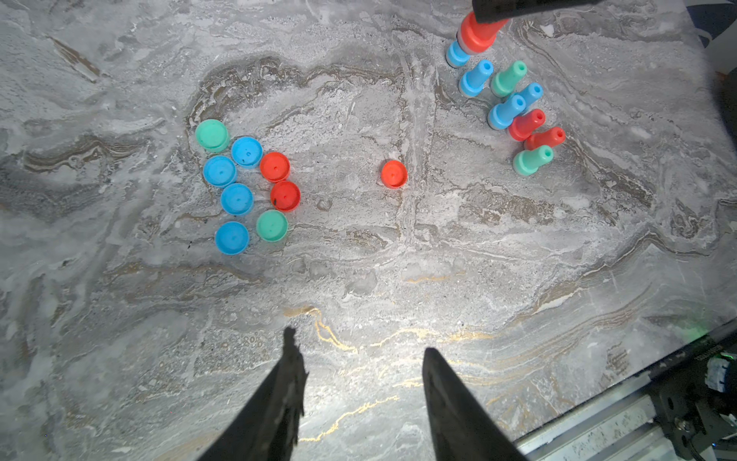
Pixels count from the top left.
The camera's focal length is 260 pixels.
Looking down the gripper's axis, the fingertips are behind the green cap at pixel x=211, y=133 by 17.3 cm.
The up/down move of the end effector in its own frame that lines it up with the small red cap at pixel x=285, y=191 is 0.2 cm up.
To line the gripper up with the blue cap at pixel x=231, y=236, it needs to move 11.2 cm to the left.
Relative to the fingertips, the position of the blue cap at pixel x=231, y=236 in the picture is higher.
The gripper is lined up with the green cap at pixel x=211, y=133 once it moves 13.4 cm to the left and 4.6 cm up.
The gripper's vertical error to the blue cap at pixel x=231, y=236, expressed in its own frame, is 2.4 cm down.
